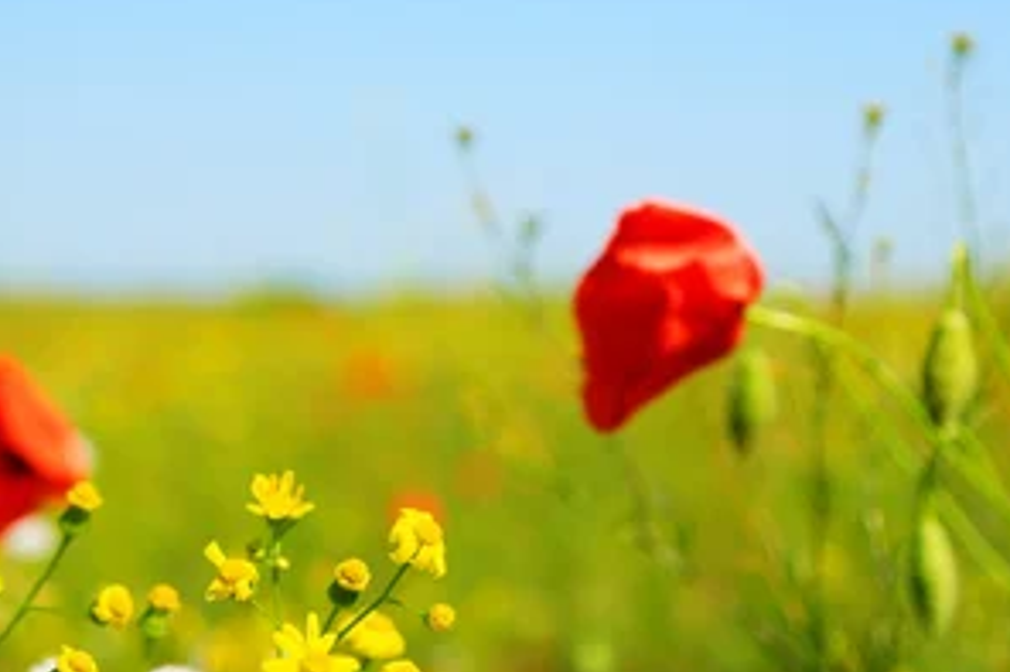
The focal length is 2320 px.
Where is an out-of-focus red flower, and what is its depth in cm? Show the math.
Position in the image: (660, 305)
Endpoints: (588, 421), (718, 220)
Size in pixels = √((718 - 588)² + (421 - 220)²) = 239 px
Physical size ≈ 5.7 cm
Distance from the camera = focal length × physical size / size in pixels = 2320 × 5.7 / 239 = 55.3 cm
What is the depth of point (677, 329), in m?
0.557
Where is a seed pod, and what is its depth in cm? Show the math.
Position in the image: (950, 370)
Endpoints: (943, 431), (957, 308)
Size in pixels = √((957 - 943)² + (431 - 308)²) = 124 px
Physical size ≈ 3.0 cm
Distance from the camera = focal length × physical size / size in pixels = 2320 × 3.0 / 124 = 56.1 cm
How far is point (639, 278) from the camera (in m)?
0.552
